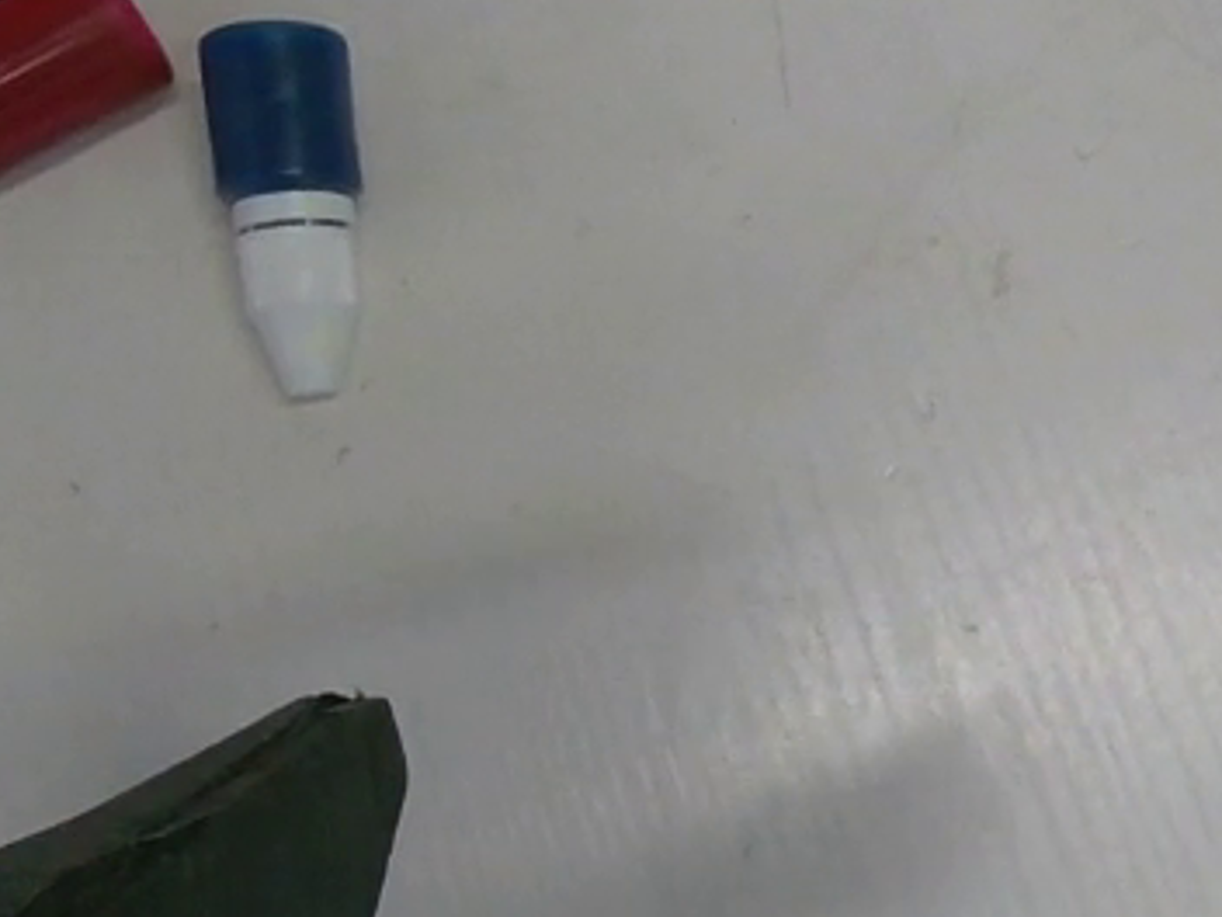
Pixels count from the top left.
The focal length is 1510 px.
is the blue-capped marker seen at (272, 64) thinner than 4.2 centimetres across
yes
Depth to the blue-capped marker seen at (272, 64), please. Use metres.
around 0.208 metres
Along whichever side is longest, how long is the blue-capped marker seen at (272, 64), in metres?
around 0.052 metres
